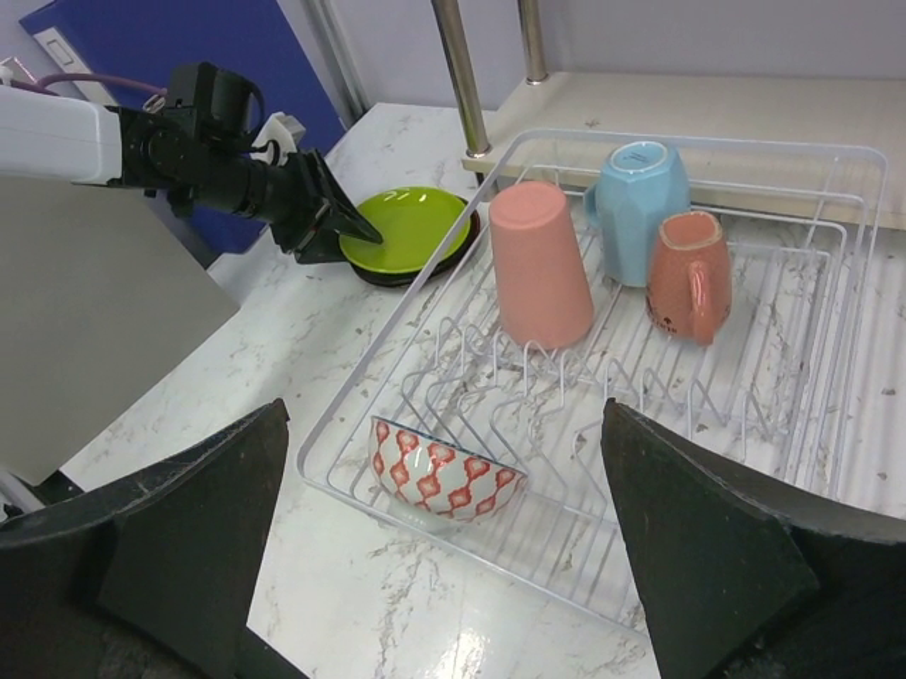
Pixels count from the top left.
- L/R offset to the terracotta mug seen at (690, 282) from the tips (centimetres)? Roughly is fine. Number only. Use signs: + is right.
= 18
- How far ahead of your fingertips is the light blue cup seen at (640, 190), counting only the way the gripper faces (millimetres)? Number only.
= 300
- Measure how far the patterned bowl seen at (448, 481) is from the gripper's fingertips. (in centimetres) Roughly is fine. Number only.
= 20
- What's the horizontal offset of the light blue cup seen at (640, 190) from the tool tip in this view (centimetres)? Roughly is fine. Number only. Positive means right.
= 16
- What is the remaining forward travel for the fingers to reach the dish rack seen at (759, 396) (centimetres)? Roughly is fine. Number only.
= 17
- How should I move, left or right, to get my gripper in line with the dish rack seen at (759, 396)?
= right
